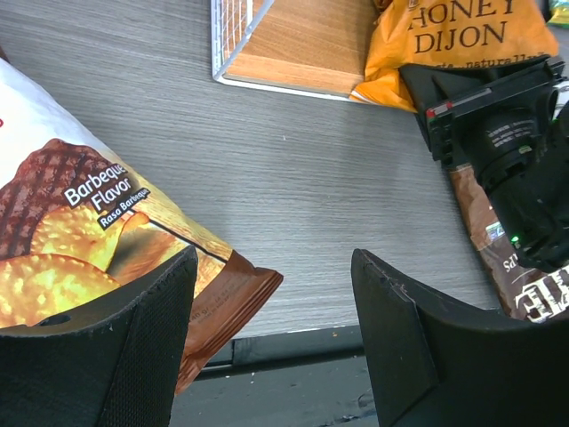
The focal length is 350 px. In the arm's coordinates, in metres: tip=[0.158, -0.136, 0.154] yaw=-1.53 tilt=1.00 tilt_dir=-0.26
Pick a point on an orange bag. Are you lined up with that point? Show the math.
Orange bag: pixel (439, 33)
Going straight down, the gripper lands at: (229, 251)
Error right in the image ≈ 0.184 m
Error up in the image ≈ 0.183 m
Image right, in the arm's axes = (cos(yaw), sin(yaw)) = (cos(-1.53), sin(-1.53)) = (0.041, -0.999)
Image up, in the arm's axes = (-sin(yaw), cos(yaw)) = (0.999, 0.041)
Move = error right × image right + error up × image up = 0.184 × (0.041, -0.999) + 0.183 × (0.999, 0.041) = (0.190, -0.176) m
Goal = tip + move = (0.158, -0.136) + (0.190, -0.176) = (0.348, -0.312) m
Length of the move = √(0.190² + (-0.176)²) = 0.259 m
Lined up (within 0.02 m)? 0.259 ≥ 0.02, so no
